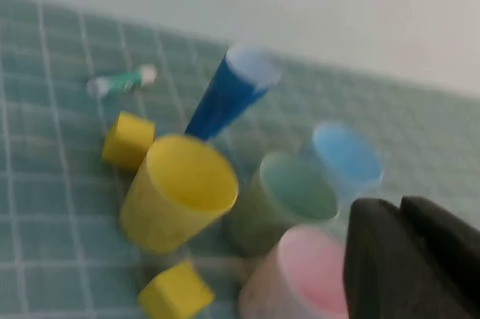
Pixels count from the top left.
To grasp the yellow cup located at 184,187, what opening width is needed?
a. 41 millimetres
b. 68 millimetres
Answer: b. 68 millimetres
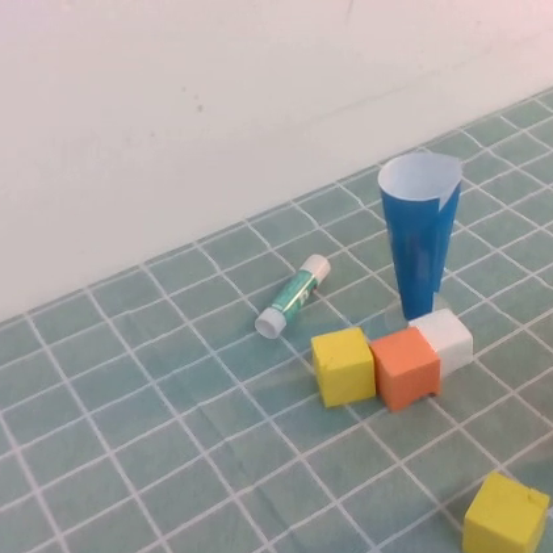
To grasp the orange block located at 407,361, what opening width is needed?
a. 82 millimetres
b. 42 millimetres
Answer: b. 42 millimetres
